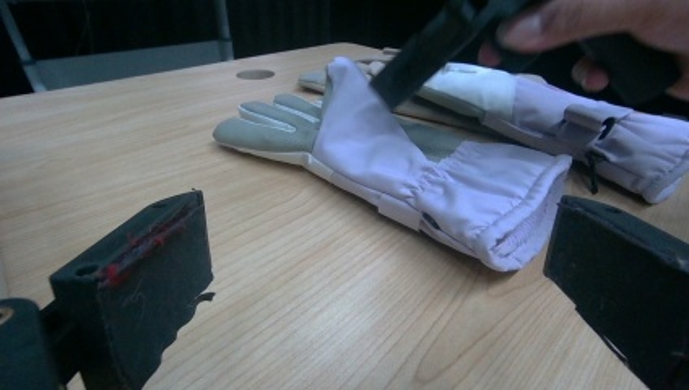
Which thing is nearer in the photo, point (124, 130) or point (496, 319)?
point (496, 319)

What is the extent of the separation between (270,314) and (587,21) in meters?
0.187

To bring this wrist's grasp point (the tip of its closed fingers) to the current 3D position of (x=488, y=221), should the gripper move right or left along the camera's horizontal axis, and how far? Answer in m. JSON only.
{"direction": "right", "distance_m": 0.057}

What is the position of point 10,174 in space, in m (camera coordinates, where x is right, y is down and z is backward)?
(-0.231, -0.014, -0.243)

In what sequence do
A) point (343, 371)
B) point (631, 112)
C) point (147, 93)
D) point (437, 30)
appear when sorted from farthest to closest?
point (147, 93) → point (631, 112) → point (437, 30) → point (343, 371)

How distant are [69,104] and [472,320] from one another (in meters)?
0.420

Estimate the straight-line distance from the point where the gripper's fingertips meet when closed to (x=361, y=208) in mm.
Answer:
110

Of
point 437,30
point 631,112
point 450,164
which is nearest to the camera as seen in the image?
point 437,30

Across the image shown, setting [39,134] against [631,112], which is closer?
[631,112]

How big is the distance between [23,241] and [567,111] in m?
0.358

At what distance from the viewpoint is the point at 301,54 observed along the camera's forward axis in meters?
0.570

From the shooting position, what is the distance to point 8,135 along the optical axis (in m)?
0.293

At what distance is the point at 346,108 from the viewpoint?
0.782ft

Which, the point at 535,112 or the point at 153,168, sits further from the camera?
the point at 535,112

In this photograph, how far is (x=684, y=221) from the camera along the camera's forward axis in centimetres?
22.1

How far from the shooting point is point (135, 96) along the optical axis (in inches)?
15.14

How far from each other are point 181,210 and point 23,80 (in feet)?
3.950

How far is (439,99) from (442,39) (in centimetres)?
14.8

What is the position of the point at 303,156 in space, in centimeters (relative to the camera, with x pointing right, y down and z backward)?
(-2.9, -2.7, -24.9)

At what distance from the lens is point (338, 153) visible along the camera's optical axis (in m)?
0.223

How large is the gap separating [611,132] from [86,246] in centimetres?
34.0

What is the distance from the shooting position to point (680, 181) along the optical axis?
26.3cm

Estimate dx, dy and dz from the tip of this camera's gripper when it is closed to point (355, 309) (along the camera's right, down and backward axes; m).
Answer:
(-0.005, 0.044, -0.045)

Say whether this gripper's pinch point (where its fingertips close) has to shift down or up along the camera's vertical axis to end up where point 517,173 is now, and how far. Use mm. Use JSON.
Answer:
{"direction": "up", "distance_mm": 20}

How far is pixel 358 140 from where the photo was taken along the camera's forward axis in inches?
8.95

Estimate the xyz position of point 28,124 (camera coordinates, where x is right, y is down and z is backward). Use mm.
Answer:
(-285, -64, -316)

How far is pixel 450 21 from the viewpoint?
0.174 meters
